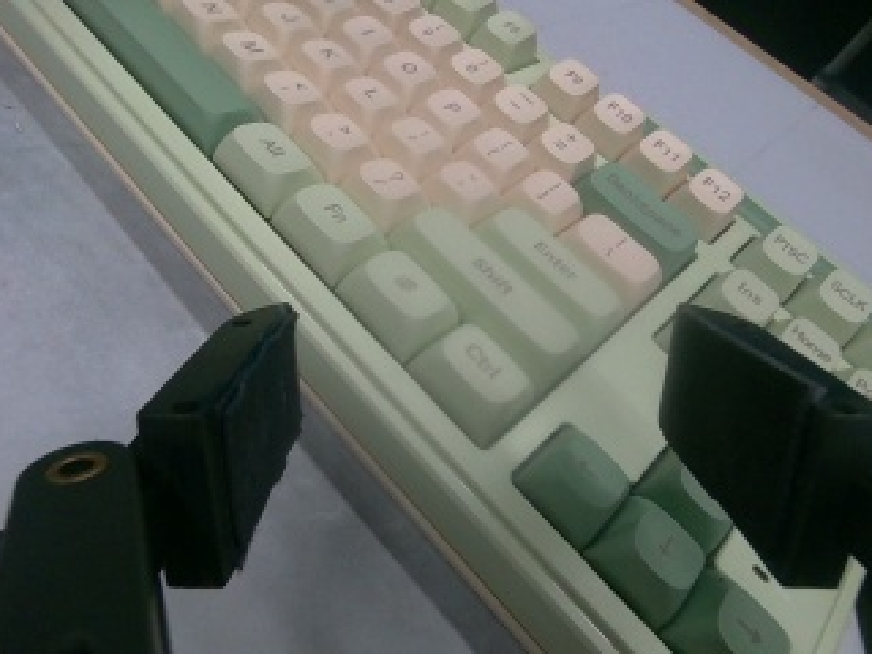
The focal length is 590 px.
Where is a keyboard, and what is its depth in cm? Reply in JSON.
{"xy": [404, 134], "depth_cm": 15.5}
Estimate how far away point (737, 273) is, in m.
0.157
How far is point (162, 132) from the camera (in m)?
0.141
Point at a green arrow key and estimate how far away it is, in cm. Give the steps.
Pixel: (636, 532)
Edge pixels: (620, 592), (680, 525)
Span in pixels = √((680 - 620)² + (592 - 525)²) = 90 px
True span ≈ 1.7 cm
Depth = focal length · true span / span in pixels = 590 · 1.7 / 90 = 11.1 cm
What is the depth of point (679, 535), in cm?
11.1
